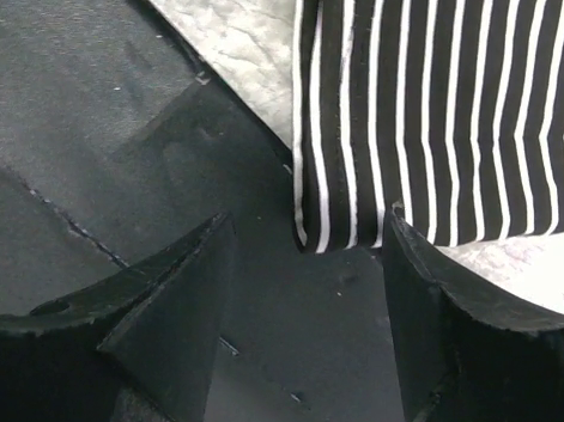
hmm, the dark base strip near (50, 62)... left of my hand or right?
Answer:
Left.
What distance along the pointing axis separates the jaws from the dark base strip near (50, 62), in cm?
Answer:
3.0 cm.
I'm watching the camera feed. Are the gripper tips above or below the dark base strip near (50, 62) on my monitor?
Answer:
Below.
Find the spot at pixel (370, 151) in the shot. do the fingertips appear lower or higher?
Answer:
Lower.
